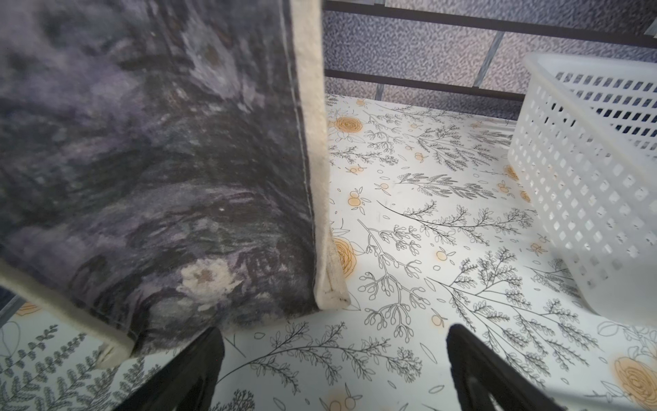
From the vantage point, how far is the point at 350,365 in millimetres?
152

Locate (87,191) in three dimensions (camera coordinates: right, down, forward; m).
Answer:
(-0.100, -0.005, 0.094)

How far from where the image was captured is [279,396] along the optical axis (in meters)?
0.139

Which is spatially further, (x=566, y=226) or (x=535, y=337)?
(x=566, y=226)

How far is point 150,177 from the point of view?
0.360 feet

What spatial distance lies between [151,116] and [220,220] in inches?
2.36

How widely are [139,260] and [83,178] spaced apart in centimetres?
5.1

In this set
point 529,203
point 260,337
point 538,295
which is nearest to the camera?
point 260,337

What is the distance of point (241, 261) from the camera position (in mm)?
153

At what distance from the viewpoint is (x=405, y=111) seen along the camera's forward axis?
365 millimetres

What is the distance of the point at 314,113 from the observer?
0.232ft

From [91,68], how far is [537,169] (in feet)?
1.081

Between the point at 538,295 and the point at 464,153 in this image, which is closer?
the point at 538,295

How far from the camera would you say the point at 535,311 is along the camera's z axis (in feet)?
0.595

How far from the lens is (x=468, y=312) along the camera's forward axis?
0.585 feet

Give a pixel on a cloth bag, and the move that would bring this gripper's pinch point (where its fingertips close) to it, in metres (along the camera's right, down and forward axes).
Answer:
(160, 178), offset (-0.084, -0.062, 0.018)

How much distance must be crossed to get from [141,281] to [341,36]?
1.210ft

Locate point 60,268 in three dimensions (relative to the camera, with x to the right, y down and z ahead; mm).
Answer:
(-115, 25, 97)
